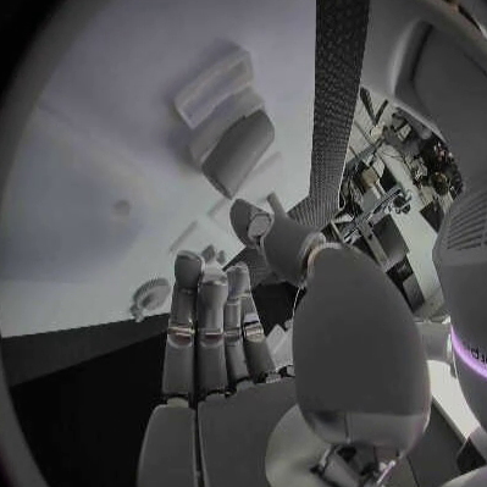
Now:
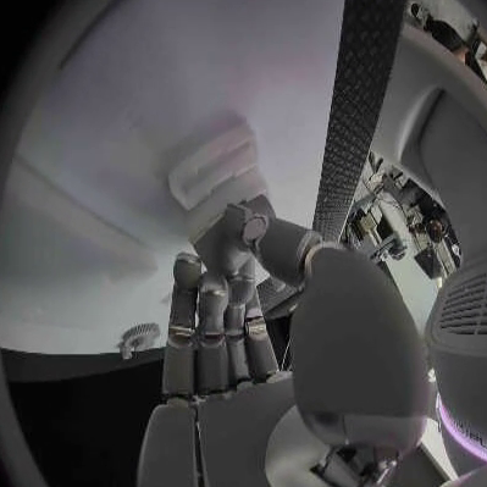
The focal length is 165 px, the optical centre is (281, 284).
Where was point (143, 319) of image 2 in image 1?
[153, 274]
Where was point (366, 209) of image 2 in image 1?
[368, 161]
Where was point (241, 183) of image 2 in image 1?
[240, 101]
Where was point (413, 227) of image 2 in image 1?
[417, 180]
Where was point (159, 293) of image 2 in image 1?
[168, 240]
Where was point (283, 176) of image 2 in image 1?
[279, 101]
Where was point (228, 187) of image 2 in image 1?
[229, 107]
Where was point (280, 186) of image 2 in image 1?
[277, 111]
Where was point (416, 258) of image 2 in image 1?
[422, 212]
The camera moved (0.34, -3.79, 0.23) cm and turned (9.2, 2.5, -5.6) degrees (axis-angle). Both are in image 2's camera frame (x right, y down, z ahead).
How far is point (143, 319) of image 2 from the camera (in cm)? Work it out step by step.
Same point in image 1: (153, 274)
Lens distortion: too large to triangulate
Depth by eye ≈ 17.3 cm
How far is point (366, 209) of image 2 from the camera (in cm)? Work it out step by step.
Same point in image 1: (368, 161)
Lens distortion: too large to triangulate
Depth by eye ≈ 123.6 cm
